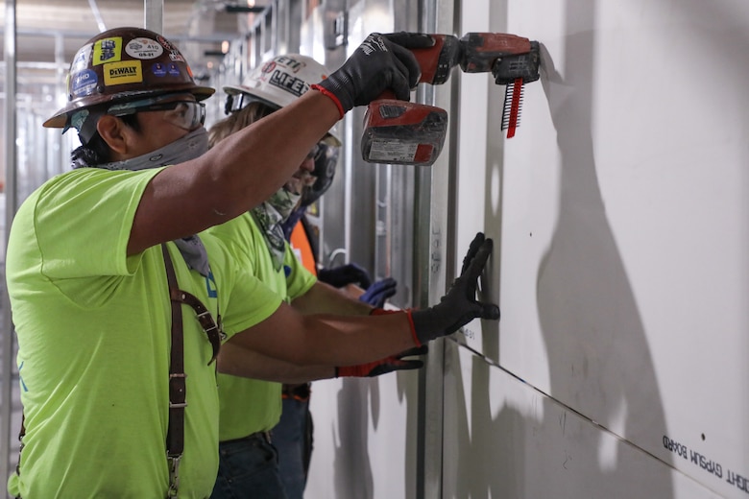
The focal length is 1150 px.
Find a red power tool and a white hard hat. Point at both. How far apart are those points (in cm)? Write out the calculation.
Red power tool: at (436, 67), depth ≈ 194.4 cm
White hard hat: at (279, 83), depth ≈ 260.0 cm
Difference in the image plane ≈ 32.5 cm
Depth difference = 260.0 - 194.4 = 65.6 cm
Straight-line distance = √(difference in the image plane² + depth difference²) = √(32.5² + 65.6²) = 73.2 cm
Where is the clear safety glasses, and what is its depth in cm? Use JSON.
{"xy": [173, 114], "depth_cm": 201.7}
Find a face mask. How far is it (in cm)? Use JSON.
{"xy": [174, 157], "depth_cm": 199.6}
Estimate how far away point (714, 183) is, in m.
1.535
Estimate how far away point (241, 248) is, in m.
2.383
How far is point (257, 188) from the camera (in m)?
1.740
